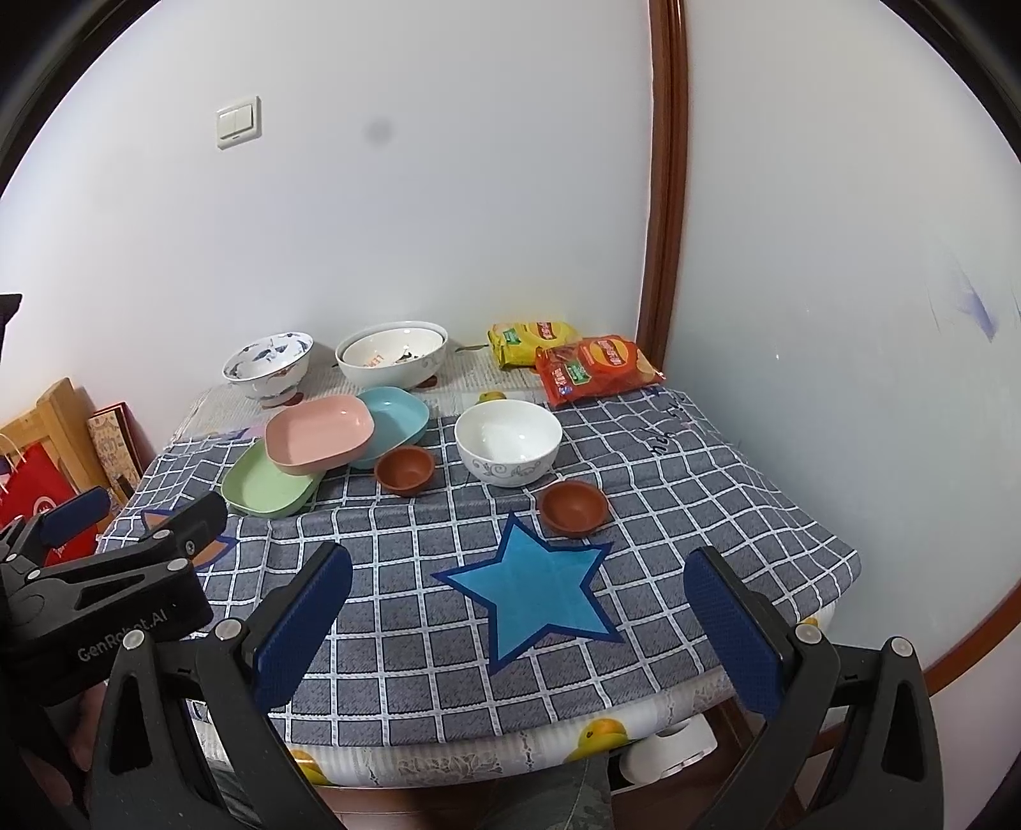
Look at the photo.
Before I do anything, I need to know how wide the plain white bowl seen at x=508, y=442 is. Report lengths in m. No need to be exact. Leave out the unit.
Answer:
0.12
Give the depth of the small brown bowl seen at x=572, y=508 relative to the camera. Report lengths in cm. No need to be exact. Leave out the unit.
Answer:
42
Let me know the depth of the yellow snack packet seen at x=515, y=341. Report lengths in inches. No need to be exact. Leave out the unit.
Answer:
27
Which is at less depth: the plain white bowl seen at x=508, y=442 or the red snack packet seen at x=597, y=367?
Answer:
plain white bowl
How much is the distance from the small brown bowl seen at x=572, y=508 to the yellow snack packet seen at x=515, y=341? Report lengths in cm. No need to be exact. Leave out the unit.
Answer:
36
